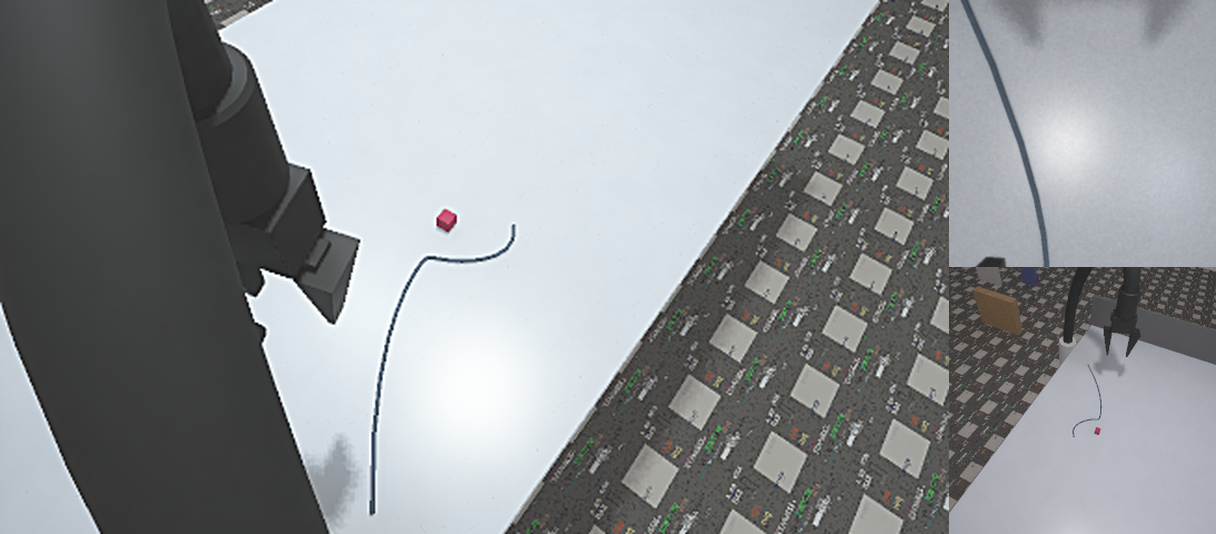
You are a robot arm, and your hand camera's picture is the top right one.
I'd like the distance from the camera to pixel (x=956, y=219).
~30.5 cm
Estimate the camera's range to pixel (x=1114, y=14).
~25.9 cm
How far back from the lens is pixel (x=1146, y=31)?
~26.3 cm
Measure how far pixel (x=1114, y=14) and pixel (x=956, y=219) are from each other.
~21.5 cm
What distance separates pixel (x=982, y=64) from the camera?
~26.6 cm
